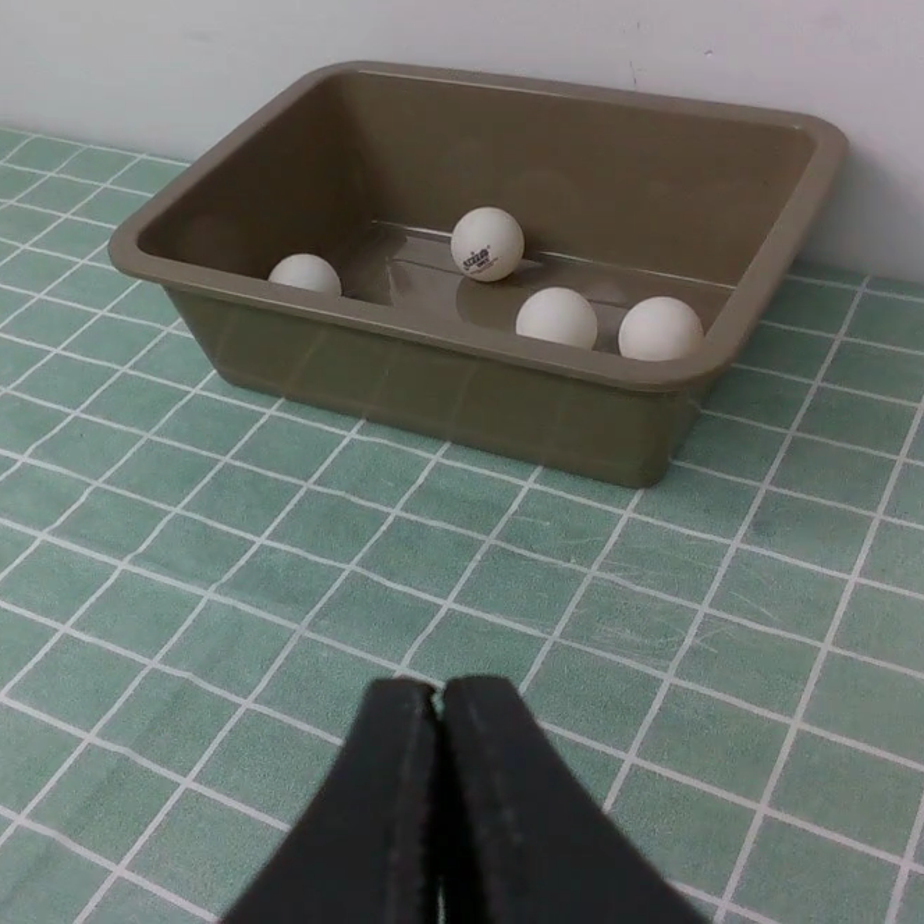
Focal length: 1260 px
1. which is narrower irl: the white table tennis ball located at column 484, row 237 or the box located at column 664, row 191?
the white table tennis ball
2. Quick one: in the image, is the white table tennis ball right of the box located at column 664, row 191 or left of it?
left
